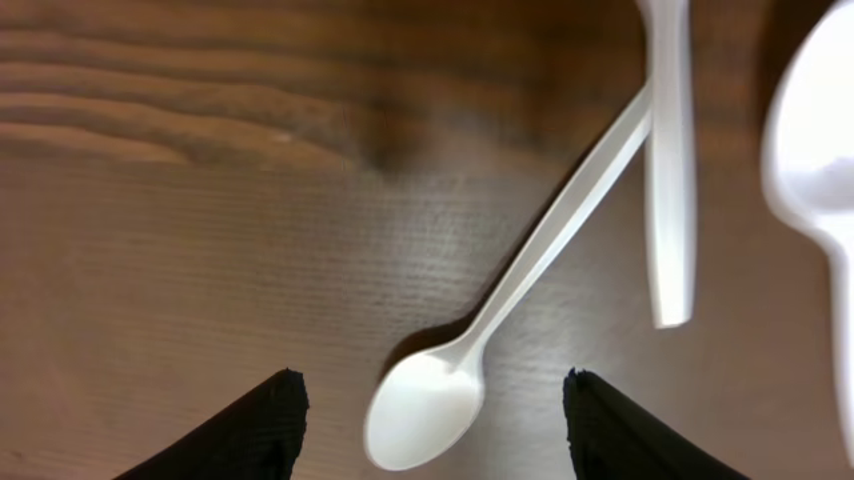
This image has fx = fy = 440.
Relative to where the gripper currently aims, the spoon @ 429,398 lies 0.000 m to the right and 0.051 m down.
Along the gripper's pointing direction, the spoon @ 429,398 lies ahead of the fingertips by 0.048 m.
